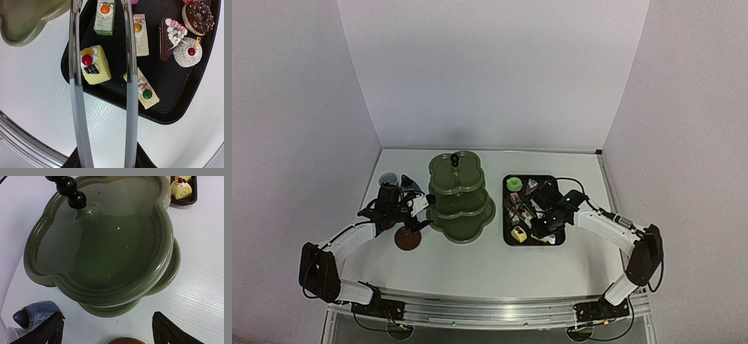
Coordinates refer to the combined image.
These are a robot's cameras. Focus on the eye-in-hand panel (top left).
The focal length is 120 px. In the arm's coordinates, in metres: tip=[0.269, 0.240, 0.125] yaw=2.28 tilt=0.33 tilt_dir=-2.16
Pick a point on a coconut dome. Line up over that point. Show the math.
Coconut dome: at (187, 54)
Spot straight below the gripper: (114, 106)
Gap right in the image ~ 0.121 m
Gap up in the image ~ 0.086 m
Image right, in the arm's axes = (cos(yaw), sin(yaw)) = (cos(2.28), sin(2.28)) = (-0.651, 0.759)
Image up, in the arm's axes = (-sin(yaw), cos(yaw)) = (-0.759, -0.651)
Move = gap right * image right + gap up * image up = 0.121 * (-0.651, 0.759) + 0.086 * (-0.759, -0.651) = (-0.144, 0.036) m
Target = tip + move = (0.269, 0.240) + (-0.144, 0.036) = (0.125, 0.276) m
Length of the move = sqrt((-0.144)**2 + 0.036**2) = 0.148 m
Lined up before the move (within 0.02 m)? 0.148 >= 0.02, so no
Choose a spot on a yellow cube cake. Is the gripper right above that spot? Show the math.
Yellow cube cake: at (96, 68)
Spot straight below the gripper: (114, 106)
Gap right in the image ~ -0.023 m
Gap up in the image ~ 0.063 m
Image right, in the arm's axes = (cos(yaw), sin(yaw)) = (cos(2.28), sin(2.28)) = (-0.651, 0.759)
Image up, in the arm's axes = (-sin(yaw), cos(yaw)) = (-0.759, -0.651)
Move = gap right * image right + gap up * image up = -0.023 * (-0.651, 0.759) + 0.063 * (-0.759, -0.651) = (-0.033, -0.058) m
Target = tip + move = (0.269, 0.240) + (-0.033, -0.058) = (0.236, 0.182) m
Length of the move = sqrt((-0.033)**2 + (-0.058)**2) = 0.067 m
Lined up (within 0.02 m)? 0.067 >= 0.02, so no
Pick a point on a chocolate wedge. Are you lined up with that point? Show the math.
Chocolate wedge: at (171, 38)
Spot straight below the gripper: (114, 106)
Gap right in the image ~ 0.091 m
Gap up in the image ~ 0.109 m
Image right, in the arm's axes = (cos(yaw), sin(yaw)) = (cos(2.28), sin(2.28)) = (-0.651, 0.759)
Image up, in the arm's axes = (-sin(yaw), cos(yaw)) = (-0.759, -0.651)
Move = gap right * image right + gap up * image up = 0.091 * (-0.651, 0.759) + 0.109 * (-0.759, -0.651) = (-0.142, -0.002) m
Target = tip + move = (0.269, 0.240) + (-0.142, -0.002) = (0.127, 0.238) m
Length of the move = sqrt((-0.142)**2 + (-0.002)**2) = 0.142 m
Lined up (within 0.02 m)? 0.142 >= 0.02, so no
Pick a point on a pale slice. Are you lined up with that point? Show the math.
Pale slice: at (143, 38)
Spot straight below the gripper: (114, 106)
Gap right in the image ~ 0.044 m
Gap up in the image ~ 0.106 m
Image right, in the arm's axes = (cos(yaw), sin(yaw)) = (cos(2.28), sin(2.28)) = (-0.651, 0.759)
Image up, in the arm's axes = (-sin(yaw), cos(yaw)) = (-0.759, -0.651)
Move = gap right * image right + gap up * image up = 0.044 * (-0.651, 0.759) + 0.106 * (-0.759, -0.651) = (-0.109, -0.036) m
Target = tip + move = (0.269, 0.240) + (-0.109, -0.036) = (0.160, 0.204) m
Length of the move = sqrt((-0.109)**2 + (-0.036)**2) = 0.115 m
Lined up (within 0.02 m)? 0.115 >= 0.02, so no
